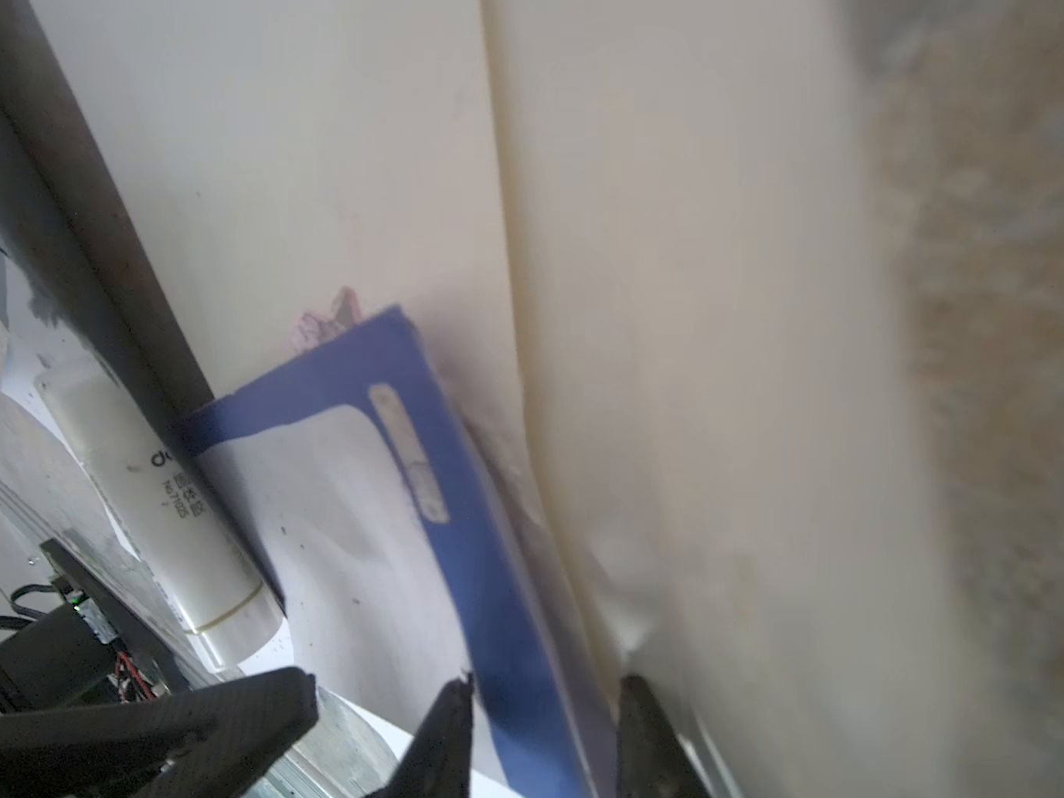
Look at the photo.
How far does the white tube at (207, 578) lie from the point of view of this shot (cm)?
16.7 cm.
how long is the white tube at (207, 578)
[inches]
It's 4.0 in long.
